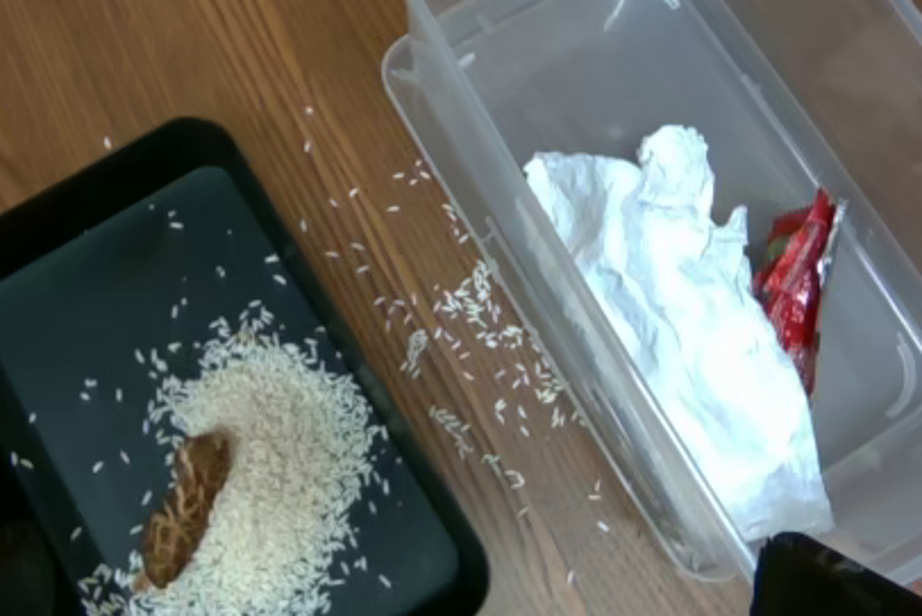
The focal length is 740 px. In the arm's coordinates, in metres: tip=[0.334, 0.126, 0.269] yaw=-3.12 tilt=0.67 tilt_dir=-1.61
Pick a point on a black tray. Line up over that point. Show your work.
Black tray: at (28, 308)
Going straight down, the gripper lands at: (376, 487)
Gap right in the picture ≈ -0.180 m
Gap up in the picture ≈ 0.088 m
Picture right, in the arm's axes = (cos(yaw), sin(yaw)) = (cos(-3.12), sin(-3.12)) = (-1.000, -0.022)
Picture up, in the arm's axes = (-sin(yaw), cos(yaw)) = (0.022, -1.000)
Move = gap right · picture right + gap up · picture up = -0.180 · (-1.000, -0.022) + 0.088 · (0.022, -1.000) = (0.182, -0.084) m
Goal = tip + move = (0.334, 0.126) + (0.182, -0.084) = (0.516, 0.042) m
Length of the move = √(0.182² + (-0.084)²) = 0.200 m
Lined up before moving (within 0.02 m)? 0.200 ≥ 0.02, so no
